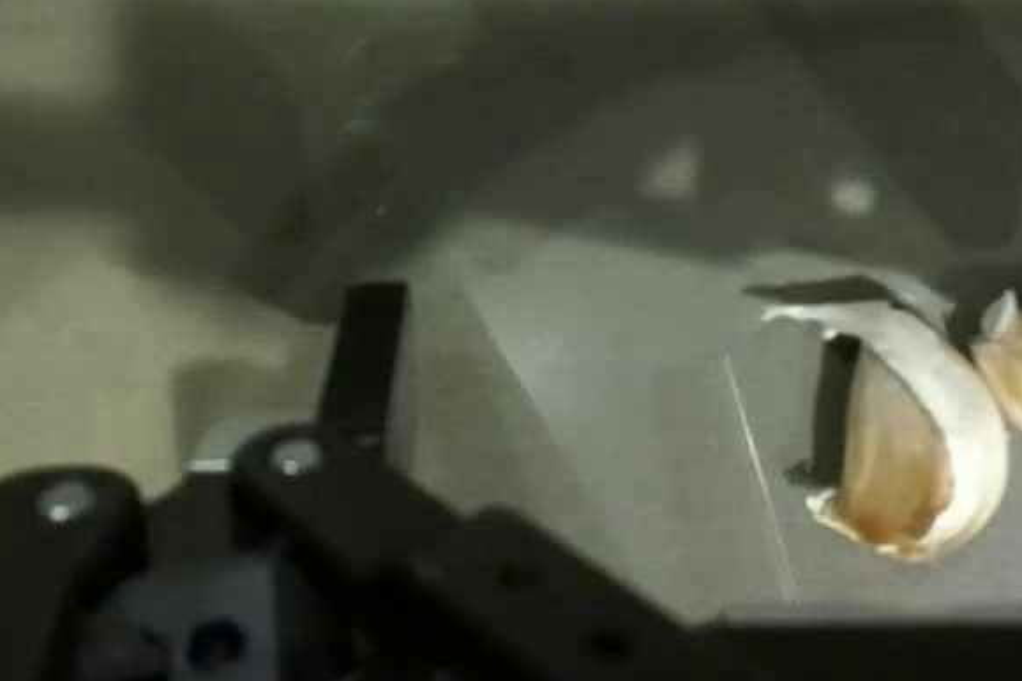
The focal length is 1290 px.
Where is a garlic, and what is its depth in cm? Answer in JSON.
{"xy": [909, 507], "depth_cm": 18.3}
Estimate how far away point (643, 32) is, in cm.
16.8
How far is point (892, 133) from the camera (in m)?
0.17
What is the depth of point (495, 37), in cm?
16.8
